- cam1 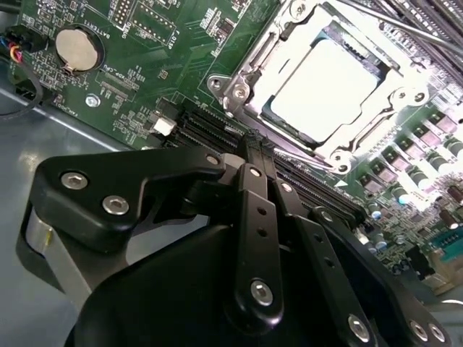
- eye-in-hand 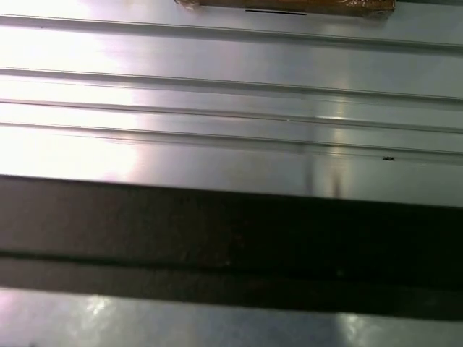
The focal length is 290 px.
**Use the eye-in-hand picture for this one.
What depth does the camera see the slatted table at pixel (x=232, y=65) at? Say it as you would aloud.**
twenty-one centimetres

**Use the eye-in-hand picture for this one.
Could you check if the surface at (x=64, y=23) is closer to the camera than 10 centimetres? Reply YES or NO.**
NO

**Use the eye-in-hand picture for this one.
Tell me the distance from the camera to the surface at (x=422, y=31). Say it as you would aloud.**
twenty-one centimetres

